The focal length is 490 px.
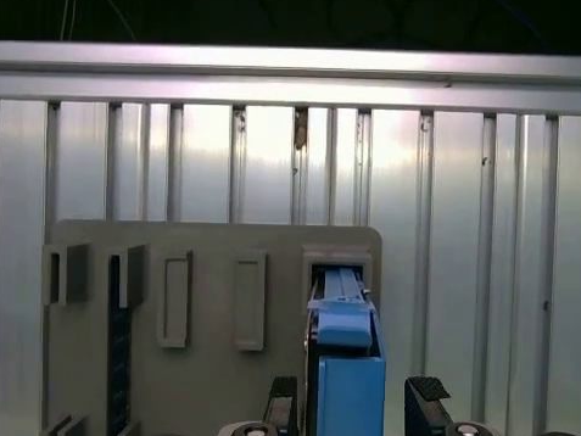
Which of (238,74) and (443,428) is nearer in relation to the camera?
(443,428)

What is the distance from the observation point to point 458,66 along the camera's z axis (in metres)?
0.297

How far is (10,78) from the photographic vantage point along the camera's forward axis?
0.322 metres

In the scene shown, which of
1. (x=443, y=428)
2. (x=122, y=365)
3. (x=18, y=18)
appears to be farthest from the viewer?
(x=18, y=18)

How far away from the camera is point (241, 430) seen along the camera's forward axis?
0.366ft

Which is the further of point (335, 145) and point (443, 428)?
point (335, 145)

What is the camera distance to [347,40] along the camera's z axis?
3.712 feet

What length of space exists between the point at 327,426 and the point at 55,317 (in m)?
0.231

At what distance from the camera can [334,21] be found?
1130 millimetres

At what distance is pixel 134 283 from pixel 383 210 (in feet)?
0.520

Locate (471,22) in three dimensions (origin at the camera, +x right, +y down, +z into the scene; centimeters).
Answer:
(43.0, -46.3, 110.7)

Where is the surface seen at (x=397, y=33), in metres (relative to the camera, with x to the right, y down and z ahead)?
(0.254, -0.437, 1.121)

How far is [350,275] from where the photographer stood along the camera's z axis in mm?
247

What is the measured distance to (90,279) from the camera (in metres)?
0.310

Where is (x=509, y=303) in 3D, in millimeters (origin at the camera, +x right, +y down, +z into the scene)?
(141, 55, 302)

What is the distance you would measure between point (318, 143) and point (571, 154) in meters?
0.162

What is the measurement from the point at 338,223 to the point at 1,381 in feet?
0.796

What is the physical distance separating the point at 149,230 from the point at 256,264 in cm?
7.1

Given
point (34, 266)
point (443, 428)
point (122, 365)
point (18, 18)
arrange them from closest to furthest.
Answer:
point (443, 428) → point (122, 365) → point (34, 266) → point (18, 18)

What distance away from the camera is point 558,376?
300 millimetres

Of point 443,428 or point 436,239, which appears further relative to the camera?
point 436,239

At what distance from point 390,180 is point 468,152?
5.3 centimetres

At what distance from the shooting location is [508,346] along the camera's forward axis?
0.993ft
